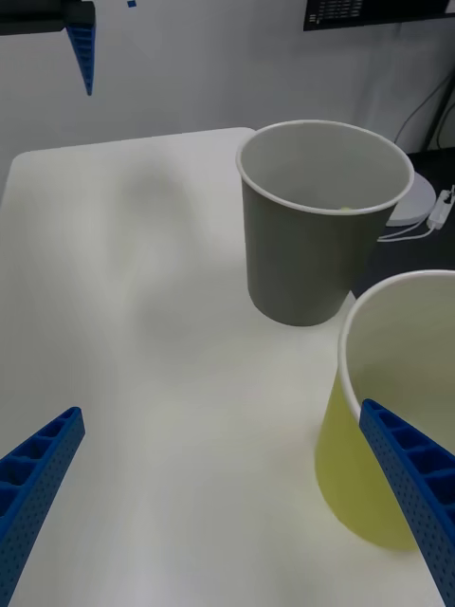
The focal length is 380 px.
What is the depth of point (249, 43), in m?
1.565
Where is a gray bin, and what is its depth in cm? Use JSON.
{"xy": [308, 247], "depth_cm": 42.0}
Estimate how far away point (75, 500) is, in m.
0.411
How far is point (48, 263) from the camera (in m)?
0.650
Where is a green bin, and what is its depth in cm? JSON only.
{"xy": [373, 474], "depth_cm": 26.4}
